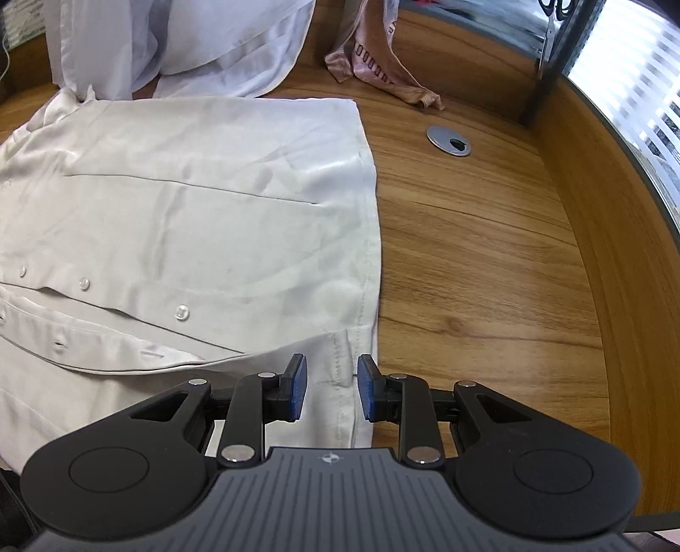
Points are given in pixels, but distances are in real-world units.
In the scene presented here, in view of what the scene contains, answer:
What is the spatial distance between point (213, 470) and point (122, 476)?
0.019 metres

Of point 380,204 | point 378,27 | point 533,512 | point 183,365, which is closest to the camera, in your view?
point 533,512

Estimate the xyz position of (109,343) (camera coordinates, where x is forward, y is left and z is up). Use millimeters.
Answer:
(184, 158, -43)

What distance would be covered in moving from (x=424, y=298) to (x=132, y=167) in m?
0.311

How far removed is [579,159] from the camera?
1.038ft

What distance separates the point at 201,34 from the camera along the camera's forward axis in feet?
1.039

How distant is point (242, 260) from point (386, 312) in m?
0.116

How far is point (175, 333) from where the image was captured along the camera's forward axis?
20.1cm

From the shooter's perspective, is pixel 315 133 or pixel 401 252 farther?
pixel 315 133

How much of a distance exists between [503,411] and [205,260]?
0.220 metres

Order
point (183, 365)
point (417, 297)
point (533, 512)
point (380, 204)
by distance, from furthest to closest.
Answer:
point (380, 204) → point (417, 297) → point (183, 365) → point (533, 512)

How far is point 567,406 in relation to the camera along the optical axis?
8.37 inches

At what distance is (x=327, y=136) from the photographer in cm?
32.3

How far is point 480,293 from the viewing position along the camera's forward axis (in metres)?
0.257

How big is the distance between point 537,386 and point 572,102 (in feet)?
1.373

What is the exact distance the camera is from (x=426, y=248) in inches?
10.68

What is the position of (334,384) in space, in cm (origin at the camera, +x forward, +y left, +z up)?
(18.9, -0.2, -6.2)

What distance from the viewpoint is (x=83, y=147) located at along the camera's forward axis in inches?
10.71

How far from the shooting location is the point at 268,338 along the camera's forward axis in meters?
0.210

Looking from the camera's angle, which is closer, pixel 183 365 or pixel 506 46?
pixel 183 365

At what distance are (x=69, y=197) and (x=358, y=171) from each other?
0.304 m

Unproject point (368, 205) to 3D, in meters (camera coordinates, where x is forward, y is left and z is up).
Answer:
(0.279, -0.034, 0.070)
